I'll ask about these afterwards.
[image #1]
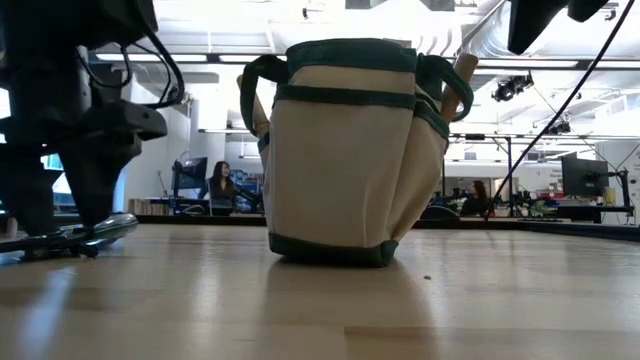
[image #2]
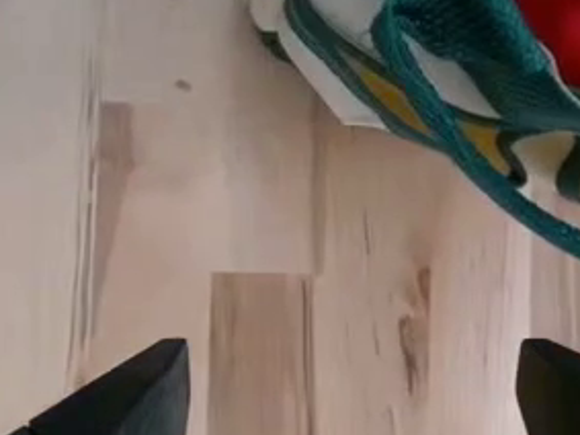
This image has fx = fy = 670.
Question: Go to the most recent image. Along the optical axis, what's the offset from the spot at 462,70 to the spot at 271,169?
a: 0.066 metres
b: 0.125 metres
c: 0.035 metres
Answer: b: 0.125 metres

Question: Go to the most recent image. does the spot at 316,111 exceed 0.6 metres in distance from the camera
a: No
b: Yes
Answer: a: No

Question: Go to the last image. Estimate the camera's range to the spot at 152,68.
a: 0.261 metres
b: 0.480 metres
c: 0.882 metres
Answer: a: 0.261 metres

